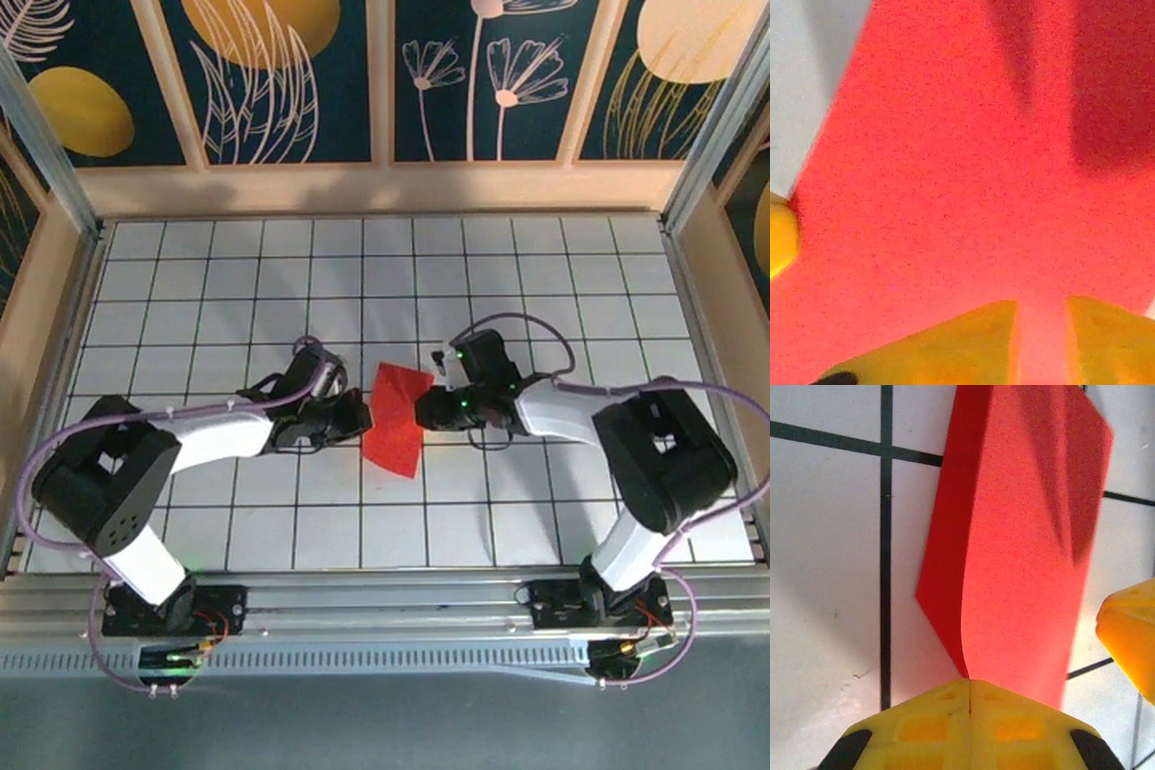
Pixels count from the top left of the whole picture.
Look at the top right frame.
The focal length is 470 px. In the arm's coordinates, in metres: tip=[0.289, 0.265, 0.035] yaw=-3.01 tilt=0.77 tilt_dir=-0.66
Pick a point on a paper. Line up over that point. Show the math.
Paper: pixel (1042, 133)
Going straight down, the gripper lands at: (1090, 298)
Offset right in the image ≈ -0.009 m
Offset up in the image ≈ 0.039 m
Image right, in the arm's axes = (cos(yaw), sin(yaw)) = (cos(-3.01), sin(-3.01)) = (-0.991, -0.131)
Image up, in the arm's axes = (-sin(yaw), cos(yaw)) = (0.131, -0.991)
Move = offset right × image right + offset up × image up = -0.009 × (-0.991, -0.131) + 0.039 × (0.131, -0.991) = (0.014, -0.037) m
Target = tip + move = (0.289, 0.265) + (0.014, -0.037) = (0.303, 0.228) m
Length of the move = √(0.014² + (-0.037)²) = 0.040 m
Lined up before the move (within 0.02 m)? 0.040 ≥ 0.02, so no
